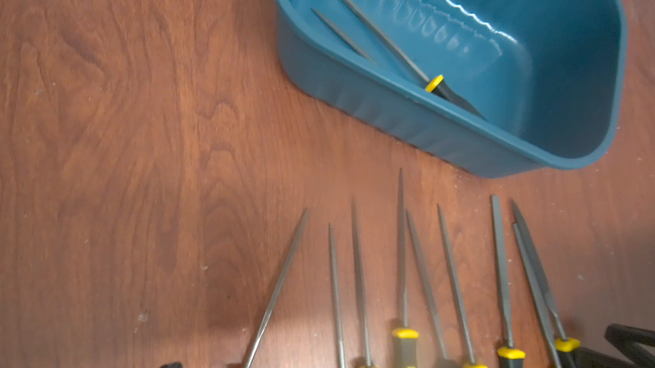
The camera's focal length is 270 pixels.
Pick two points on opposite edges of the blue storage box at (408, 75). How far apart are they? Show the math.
Actual span ~ 23.1 cm
Endpoints: (287, 75), (623, 75)
Apparent span = 623 - 287 = 336 px
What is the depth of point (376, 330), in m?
0.196
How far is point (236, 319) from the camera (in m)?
0.178
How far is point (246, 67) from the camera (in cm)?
20.3
